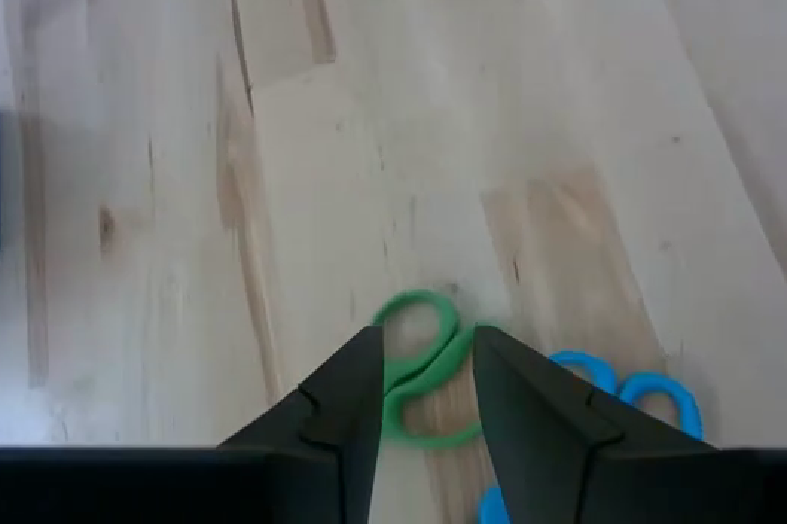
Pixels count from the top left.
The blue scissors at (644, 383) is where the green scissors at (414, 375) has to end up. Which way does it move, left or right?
right
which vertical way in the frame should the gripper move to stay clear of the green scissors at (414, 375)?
up
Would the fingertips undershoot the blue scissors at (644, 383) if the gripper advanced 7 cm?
no
